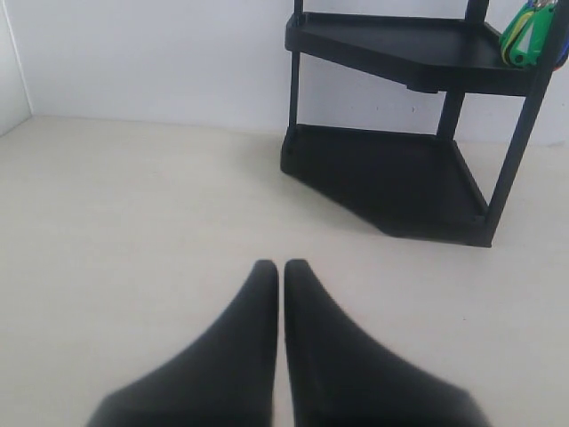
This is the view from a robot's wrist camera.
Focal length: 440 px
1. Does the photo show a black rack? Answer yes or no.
yes
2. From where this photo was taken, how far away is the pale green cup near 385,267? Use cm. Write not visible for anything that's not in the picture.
not visible
